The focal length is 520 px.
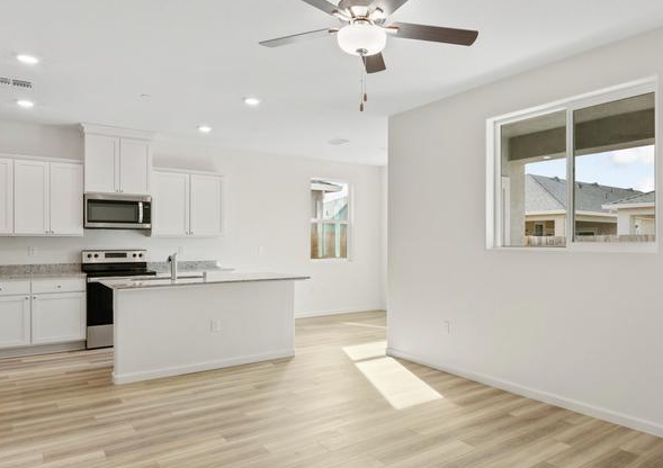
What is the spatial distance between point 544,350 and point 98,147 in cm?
539

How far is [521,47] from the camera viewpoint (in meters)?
3.54

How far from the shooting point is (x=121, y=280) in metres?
5.30

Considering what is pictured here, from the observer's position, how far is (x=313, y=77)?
4.40 meters

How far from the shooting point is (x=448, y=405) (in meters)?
3.81

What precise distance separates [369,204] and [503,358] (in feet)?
17.2

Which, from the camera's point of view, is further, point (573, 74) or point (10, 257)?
point (10, 257)

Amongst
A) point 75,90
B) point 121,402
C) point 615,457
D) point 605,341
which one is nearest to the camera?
point 615,457

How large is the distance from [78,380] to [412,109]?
13.1ft

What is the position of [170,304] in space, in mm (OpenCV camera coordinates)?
(-1445, 652, 5003)

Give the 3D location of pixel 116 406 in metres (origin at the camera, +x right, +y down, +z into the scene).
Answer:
(-1.58, 1.30, 4.12)

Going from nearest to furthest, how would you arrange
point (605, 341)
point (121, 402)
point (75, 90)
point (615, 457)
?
point (615, 457) → point (605, 341) → point (121, 402) → point (75, 90)

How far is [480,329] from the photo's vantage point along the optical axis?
4439mm

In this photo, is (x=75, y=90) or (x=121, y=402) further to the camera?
(x=75, y=90)

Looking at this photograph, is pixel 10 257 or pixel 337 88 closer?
pixel 337 88

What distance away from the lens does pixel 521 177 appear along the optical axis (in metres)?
4.28

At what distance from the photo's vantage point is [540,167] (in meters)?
4.11

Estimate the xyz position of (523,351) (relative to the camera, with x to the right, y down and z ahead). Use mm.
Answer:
(1563, 952, 4011)

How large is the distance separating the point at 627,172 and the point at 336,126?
3528 millimetres

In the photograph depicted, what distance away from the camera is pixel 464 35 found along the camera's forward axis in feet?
8.58

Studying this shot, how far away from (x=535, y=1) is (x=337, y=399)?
3.08 m

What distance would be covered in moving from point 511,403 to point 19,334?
5098 mm

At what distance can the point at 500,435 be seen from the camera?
10.4 feet
